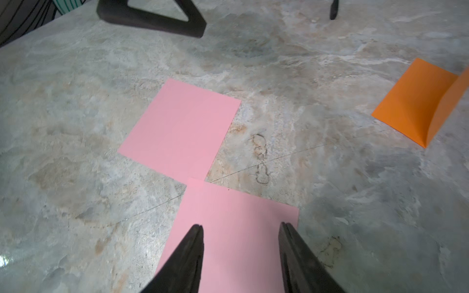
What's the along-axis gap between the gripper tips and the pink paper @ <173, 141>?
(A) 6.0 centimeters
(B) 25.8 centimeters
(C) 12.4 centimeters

C

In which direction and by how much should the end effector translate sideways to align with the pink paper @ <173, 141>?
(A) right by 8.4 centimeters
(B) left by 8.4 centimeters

B

